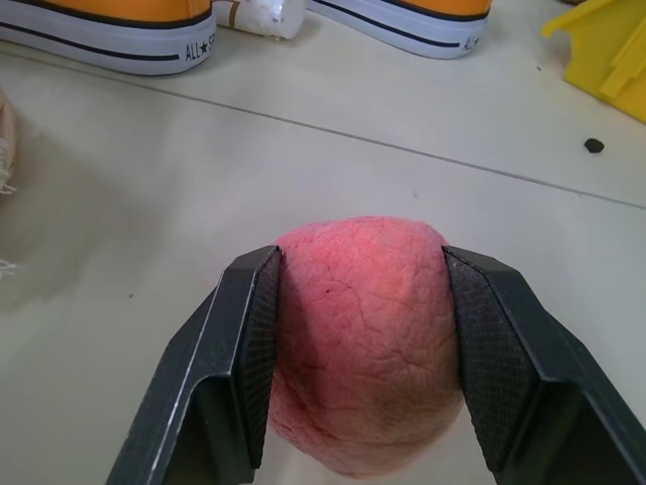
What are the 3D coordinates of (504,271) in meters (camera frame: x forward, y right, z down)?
(0.074, 0.035, 0.005)

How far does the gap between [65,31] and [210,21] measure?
0.232 ft

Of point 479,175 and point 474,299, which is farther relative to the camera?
point 479,175

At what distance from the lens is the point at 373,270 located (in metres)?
0.083

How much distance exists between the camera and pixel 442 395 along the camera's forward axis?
0.078 metres

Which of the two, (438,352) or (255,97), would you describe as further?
(255,97)

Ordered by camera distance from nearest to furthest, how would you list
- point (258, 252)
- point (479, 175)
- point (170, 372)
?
point (170, 372)
point (258, 252)
point (479, 175)

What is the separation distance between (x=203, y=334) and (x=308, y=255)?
0.033 metres

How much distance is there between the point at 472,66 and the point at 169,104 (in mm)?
223

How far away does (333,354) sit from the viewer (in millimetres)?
78

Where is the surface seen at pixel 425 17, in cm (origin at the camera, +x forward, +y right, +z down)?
(26.0, 7.0, -14.7)

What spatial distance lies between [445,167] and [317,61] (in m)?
0.115

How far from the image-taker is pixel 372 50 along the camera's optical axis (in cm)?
28.3

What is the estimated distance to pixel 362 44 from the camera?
28.4 centimetres

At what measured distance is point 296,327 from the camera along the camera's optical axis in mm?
83

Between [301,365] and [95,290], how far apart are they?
9.3cm

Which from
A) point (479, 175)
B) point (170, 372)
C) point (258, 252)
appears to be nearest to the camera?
point (170, 372)

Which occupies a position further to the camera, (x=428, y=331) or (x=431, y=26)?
(x=431, y=26)

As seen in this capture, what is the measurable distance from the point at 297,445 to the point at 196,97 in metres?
0.186

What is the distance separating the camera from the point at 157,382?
0.060 metres

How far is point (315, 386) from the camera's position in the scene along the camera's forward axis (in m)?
0.079

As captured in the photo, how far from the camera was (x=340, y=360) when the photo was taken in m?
0.077

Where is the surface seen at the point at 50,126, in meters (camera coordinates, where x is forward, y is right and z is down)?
(0.181, -0.123, -0.053)
